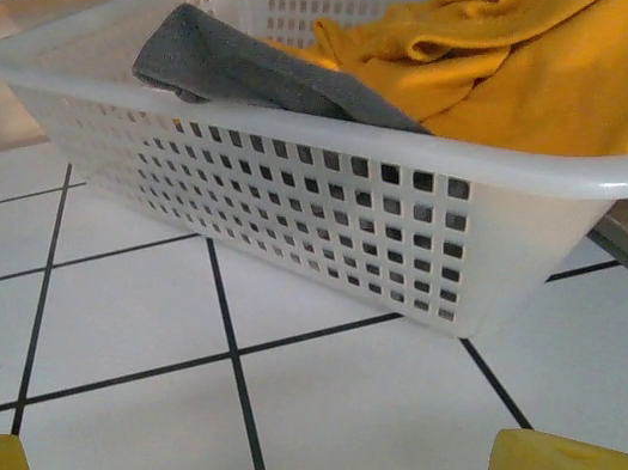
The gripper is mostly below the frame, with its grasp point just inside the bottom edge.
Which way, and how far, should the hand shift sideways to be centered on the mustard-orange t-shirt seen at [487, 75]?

3.4 inches right, more or less.

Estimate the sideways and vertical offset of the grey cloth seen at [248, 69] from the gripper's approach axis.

It's 0.1 inches left and 2.6 inches up.

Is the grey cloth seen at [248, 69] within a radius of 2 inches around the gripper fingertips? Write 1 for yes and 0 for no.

0

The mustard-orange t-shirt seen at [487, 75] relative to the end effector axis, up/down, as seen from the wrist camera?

Offset is 2.5 inches up.

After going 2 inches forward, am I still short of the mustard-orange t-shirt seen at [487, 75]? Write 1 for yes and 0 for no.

1

